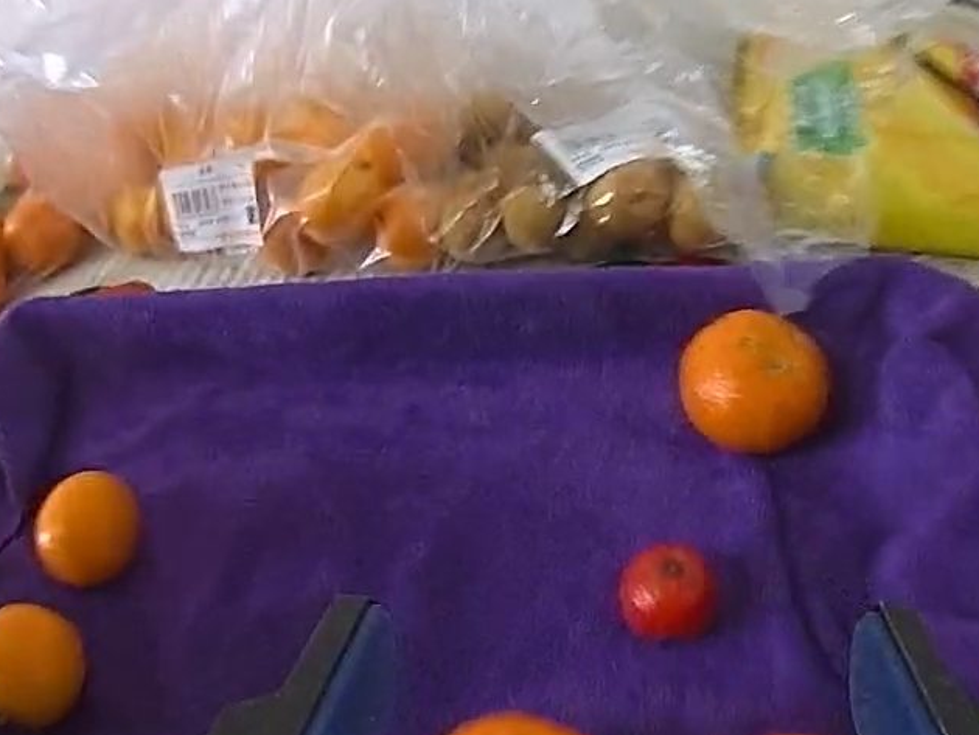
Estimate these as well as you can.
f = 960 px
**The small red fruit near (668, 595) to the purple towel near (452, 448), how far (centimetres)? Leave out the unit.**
9.3

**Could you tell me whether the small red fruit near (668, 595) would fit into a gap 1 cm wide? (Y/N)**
N.

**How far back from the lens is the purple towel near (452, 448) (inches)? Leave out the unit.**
11.3

